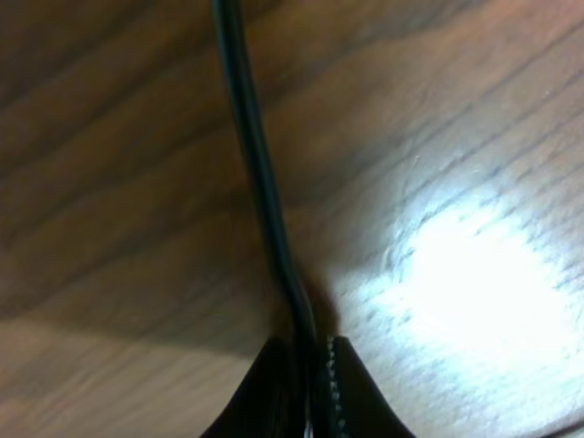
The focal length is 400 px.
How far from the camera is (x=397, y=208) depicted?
0.276 ft

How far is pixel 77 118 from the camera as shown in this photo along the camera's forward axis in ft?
0.256

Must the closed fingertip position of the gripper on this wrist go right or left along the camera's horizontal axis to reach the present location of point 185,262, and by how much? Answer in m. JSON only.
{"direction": "left", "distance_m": 0.027}

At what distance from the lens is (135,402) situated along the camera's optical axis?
10.8 centimetres

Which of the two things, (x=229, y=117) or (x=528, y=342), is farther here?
(x=528, y=342)

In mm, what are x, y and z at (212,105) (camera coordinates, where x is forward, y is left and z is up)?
(76, 15, 22)

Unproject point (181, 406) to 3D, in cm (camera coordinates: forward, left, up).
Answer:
(10.9, 3.0, -5.1)

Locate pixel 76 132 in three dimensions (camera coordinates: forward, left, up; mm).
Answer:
(79, 42, 17)

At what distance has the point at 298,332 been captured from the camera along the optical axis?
0.095m

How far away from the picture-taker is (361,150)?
79mm

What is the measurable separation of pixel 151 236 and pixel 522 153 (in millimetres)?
81

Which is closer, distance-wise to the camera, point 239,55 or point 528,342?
point 239,55

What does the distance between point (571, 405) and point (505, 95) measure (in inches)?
3.59

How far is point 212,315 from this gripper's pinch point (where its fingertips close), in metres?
0.025

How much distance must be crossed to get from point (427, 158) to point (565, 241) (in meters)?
0.039

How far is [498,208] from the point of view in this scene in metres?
0.083

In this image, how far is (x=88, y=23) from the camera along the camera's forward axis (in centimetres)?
7.1

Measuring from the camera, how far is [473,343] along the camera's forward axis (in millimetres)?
98

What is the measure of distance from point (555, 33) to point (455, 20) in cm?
1.9

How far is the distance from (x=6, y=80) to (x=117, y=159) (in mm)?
23

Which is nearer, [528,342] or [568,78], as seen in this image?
[568,78]

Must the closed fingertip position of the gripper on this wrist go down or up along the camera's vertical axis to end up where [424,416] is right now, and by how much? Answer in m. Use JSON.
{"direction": "down", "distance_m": 0.022}

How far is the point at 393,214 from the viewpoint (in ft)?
0.278

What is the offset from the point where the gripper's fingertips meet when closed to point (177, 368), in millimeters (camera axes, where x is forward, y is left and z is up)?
(8, 33, -5)

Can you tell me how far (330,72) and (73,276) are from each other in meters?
0.073
